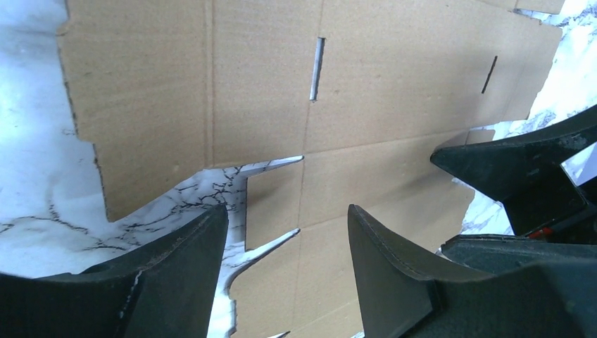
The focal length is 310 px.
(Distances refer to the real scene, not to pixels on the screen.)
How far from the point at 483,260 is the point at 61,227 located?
19.8 centimetres

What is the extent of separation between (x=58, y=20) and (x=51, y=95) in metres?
0.02

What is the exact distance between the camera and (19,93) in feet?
0.30

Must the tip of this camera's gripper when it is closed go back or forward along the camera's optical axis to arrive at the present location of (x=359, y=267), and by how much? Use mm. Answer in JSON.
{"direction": "back", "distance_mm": 30}

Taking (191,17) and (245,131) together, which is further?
(245,131)

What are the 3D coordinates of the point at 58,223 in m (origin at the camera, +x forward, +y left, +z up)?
(0.112, 0.090, -0.019)

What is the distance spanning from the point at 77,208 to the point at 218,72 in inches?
2.94

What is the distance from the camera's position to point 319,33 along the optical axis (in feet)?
0.46

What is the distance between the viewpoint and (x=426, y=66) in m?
0.20

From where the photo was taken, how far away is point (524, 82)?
0.29 m

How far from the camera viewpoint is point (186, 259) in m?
0.09

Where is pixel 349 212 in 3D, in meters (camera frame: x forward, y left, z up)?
(0.142, -0.022, -0.019)

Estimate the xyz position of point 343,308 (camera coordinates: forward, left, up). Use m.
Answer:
(0.258, -0.036, -0.116)

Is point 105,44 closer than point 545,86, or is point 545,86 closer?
point 105,44

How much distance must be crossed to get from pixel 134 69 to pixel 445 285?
11.4 centimetres

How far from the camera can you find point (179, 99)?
11.9 cm

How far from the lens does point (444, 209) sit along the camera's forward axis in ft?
0.97

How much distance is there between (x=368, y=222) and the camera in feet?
0.38

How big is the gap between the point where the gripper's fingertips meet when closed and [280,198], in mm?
21

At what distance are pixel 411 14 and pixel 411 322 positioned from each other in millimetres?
166

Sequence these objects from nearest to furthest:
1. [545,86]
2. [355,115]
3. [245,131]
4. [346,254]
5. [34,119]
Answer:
[34,119] < [245,131] < [355,115] < [346,254] < [545,86]

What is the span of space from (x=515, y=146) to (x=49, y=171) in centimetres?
27.1

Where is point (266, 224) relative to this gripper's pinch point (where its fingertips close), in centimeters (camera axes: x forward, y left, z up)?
(2.2, 1.2, -1.0)

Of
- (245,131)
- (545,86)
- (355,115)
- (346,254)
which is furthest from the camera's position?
(545,86)

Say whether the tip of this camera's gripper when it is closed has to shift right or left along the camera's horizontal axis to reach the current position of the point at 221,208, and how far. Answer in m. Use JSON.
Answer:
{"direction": "left", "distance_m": 0.029}

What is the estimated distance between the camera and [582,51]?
1.150 feet

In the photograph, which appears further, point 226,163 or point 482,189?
point 482,189
